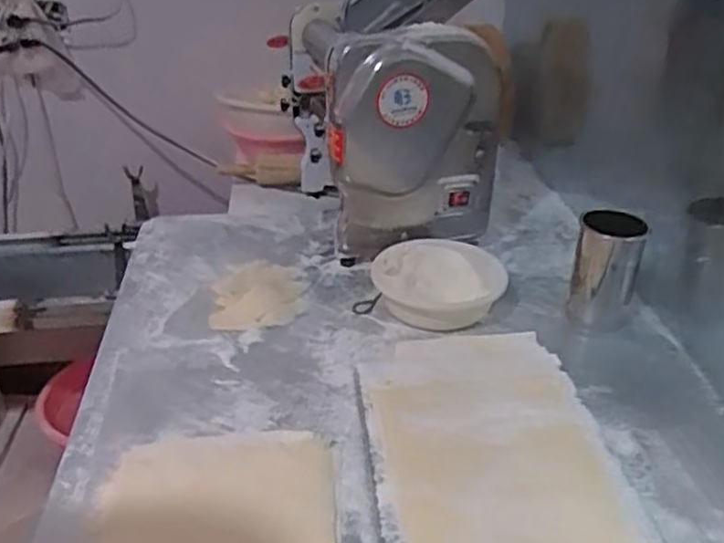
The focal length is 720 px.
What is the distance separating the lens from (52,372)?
6.485 ft

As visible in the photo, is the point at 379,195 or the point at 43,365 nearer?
the point at 379,195

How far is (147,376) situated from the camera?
0.941 metres

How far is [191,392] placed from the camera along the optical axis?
91.6cm

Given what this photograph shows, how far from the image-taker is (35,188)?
1.729 metres

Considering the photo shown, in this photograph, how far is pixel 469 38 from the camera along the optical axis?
99.2cm

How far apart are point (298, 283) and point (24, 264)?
3.086ft

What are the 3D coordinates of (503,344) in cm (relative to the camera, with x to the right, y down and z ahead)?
(19.4, 10.0, 99.2)

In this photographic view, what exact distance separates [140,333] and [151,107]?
719 mm

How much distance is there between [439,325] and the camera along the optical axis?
1.016 meters

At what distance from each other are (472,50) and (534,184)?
1.815ft

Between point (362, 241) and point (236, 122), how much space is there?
0.453 metres

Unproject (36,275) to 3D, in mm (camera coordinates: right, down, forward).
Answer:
(-796, 9, 1766)

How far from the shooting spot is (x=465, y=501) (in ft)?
2.358

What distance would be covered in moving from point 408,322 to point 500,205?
436mm

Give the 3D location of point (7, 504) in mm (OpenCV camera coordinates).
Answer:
(-932, 613, 1895)

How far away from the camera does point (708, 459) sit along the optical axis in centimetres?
81.8

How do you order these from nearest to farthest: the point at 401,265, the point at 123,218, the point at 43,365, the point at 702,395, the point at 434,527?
the point at 434,527 < the point at 702,395 < the point at 401,265 < the point at 123,218 < the point at 43,365

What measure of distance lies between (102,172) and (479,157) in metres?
0.972

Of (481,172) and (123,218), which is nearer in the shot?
(481,172)

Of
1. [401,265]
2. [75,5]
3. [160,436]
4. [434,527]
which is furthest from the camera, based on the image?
[75,5]

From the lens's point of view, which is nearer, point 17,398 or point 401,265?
point 401,265

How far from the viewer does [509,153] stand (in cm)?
166.4
